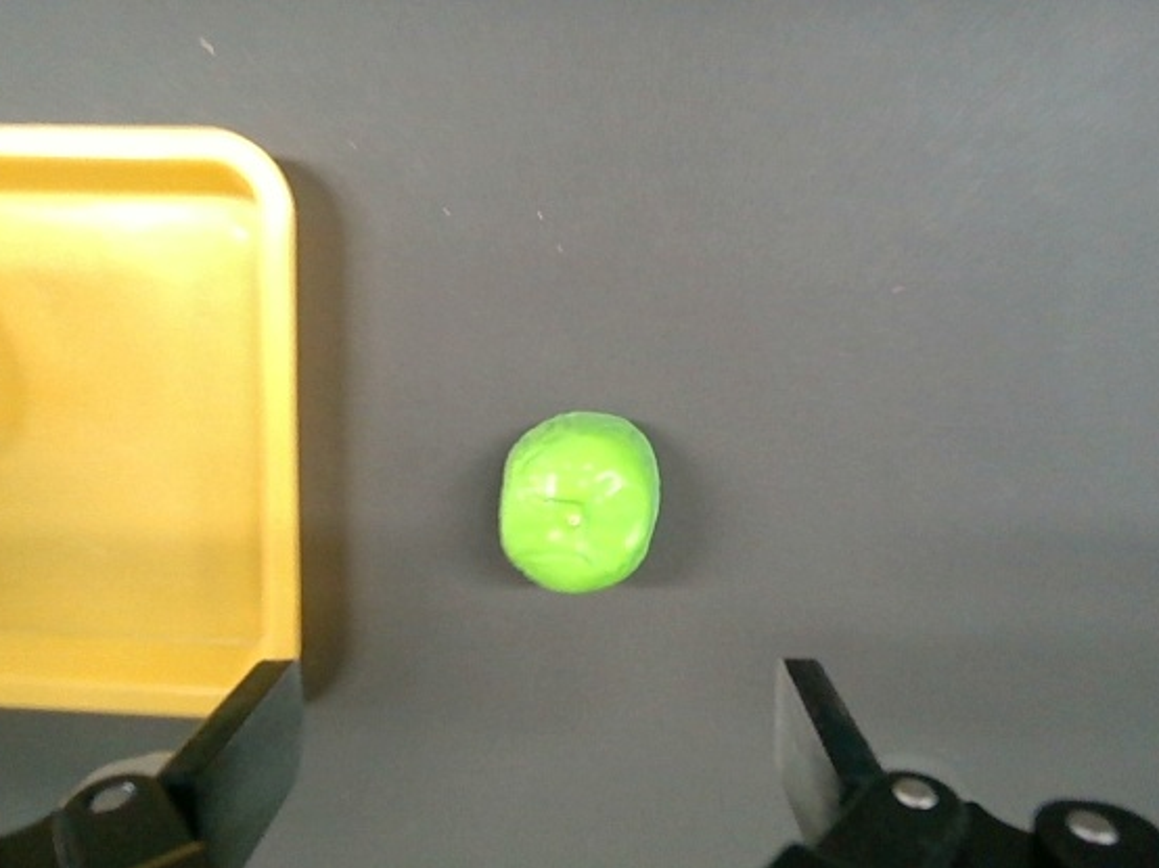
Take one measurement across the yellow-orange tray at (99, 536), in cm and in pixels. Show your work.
True size: about 26.3 cm
Opposite edges: (100, 128), (100, 710)
Apparent size = 710 - 128 = 582 px
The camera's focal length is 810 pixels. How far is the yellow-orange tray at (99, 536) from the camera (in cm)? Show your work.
Depth = focal length * true size / apparent size = 810 * 26.3 / 582 = 36.6 cm
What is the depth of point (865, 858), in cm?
9.2
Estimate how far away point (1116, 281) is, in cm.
35.8
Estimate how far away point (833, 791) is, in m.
0.114
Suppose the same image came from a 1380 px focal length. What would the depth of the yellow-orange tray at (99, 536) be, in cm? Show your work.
Depth = focal length * true size / apparent size = 1380 * 26.3 / 582 = 62.4 cm
